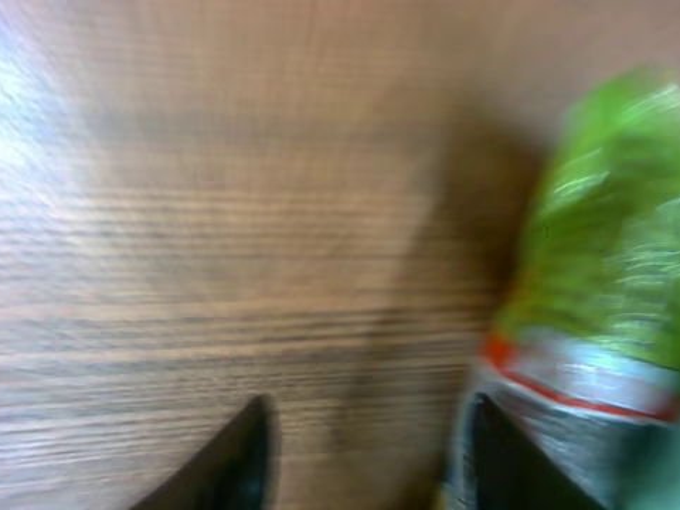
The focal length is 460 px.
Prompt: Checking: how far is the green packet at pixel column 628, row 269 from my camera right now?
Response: 9 centimetres

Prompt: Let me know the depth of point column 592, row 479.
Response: 9 centimetres

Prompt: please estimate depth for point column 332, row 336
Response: 12 centimetres

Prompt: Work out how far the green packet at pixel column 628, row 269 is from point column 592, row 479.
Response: 4 centimetres

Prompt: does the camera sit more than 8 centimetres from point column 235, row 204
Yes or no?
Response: Yes

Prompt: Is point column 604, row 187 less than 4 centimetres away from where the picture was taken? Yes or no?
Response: No

